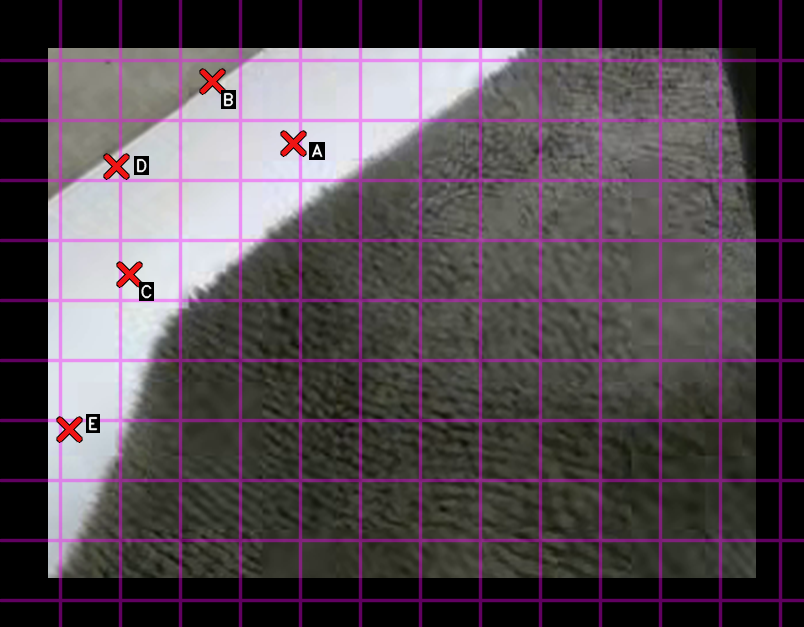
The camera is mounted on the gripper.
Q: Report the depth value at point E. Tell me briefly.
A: Close to 35.5 centimetres.
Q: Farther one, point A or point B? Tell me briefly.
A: That's point B.
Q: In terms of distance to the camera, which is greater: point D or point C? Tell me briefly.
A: Point D lies farther out.
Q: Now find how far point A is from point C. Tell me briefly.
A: Roughly 12.8 centimetres.
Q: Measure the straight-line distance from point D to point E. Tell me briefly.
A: It comes to 27.7 centimetres.
